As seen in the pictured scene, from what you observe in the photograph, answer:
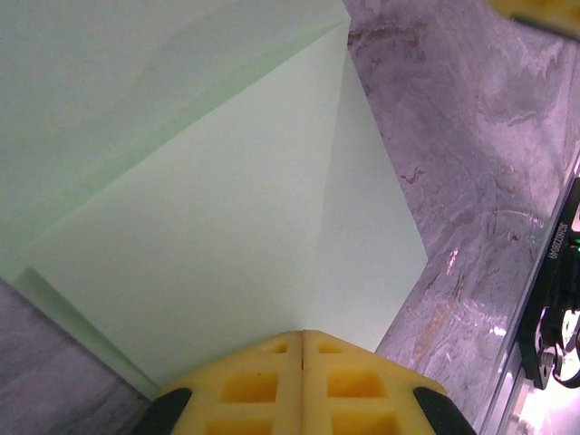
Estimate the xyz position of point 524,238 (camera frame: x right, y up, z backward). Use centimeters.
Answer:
(15.4, -1.4, -23.7)

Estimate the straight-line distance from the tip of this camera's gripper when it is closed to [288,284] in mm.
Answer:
18

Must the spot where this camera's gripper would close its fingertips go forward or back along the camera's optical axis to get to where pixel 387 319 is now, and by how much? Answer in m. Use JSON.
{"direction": "forward", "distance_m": 0.035}

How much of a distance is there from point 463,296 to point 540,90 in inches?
6.54

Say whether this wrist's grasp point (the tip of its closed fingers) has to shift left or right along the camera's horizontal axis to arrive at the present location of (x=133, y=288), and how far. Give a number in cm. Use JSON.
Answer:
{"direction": "left", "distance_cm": 3.2}

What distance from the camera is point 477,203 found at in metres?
0.177

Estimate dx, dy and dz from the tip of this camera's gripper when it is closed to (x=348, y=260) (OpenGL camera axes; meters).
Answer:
(0.015, 0.022, -0.017)

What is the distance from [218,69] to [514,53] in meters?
0.199

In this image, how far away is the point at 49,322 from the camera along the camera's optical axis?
58 mm

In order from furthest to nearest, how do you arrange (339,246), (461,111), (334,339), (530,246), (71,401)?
(530,246), (461,111), (339,246), (334,339), (71,401)

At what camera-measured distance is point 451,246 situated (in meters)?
0.160

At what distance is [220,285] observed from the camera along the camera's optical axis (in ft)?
0.262

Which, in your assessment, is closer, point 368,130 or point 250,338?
point 250,338

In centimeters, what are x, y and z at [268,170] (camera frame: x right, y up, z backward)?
(-0.6, 1.2, -8.7)

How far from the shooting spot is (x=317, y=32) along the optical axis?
9.5cm

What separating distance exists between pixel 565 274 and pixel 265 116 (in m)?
0.298

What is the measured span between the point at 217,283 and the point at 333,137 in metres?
0.053

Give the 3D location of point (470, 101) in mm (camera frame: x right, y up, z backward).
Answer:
(82, 54, -165)

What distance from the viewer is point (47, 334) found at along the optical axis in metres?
0.058

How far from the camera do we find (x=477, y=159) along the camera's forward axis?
173mm

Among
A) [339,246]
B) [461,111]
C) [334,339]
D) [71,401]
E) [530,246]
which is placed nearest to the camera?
[71,401]

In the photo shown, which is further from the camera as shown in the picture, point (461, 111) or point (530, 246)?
point (530, 246)

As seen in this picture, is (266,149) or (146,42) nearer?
(146,42)

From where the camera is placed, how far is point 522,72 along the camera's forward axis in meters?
0.213

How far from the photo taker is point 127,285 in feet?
0.216

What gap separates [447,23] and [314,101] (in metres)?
0.089

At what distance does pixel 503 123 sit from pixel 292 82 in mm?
158
